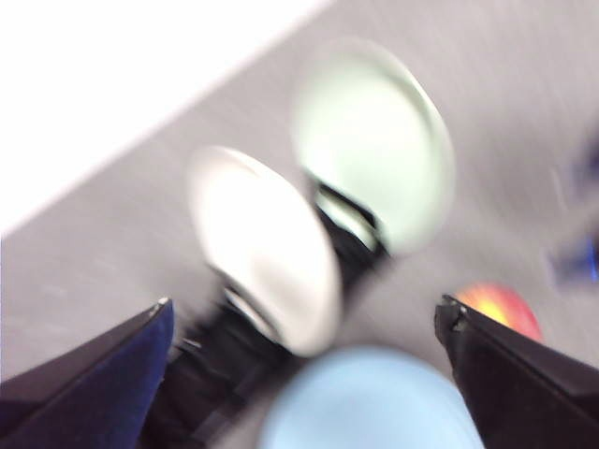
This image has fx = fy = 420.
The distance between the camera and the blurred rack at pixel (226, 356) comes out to 10.9 centimeters.
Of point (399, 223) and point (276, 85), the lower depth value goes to point (399, 223).
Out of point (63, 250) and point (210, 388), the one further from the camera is point (63, 250).
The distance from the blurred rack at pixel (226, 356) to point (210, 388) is 1.2 centimeters.
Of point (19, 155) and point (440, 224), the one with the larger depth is point (19, 155).
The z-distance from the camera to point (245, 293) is 48.4 centimeters.
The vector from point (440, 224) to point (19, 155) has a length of 64.0 centimeters.
